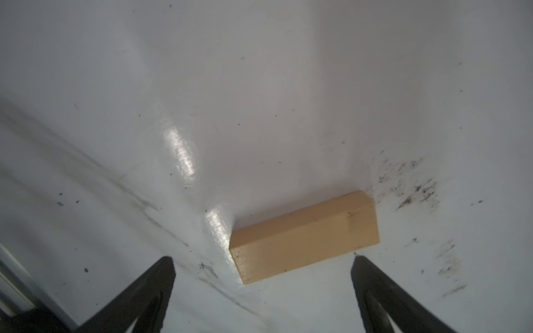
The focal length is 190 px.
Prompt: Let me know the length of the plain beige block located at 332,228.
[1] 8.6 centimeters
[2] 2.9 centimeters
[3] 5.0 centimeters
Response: 1

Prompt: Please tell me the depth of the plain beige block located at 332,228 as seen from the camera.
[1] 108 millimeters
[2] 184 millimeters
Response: 1

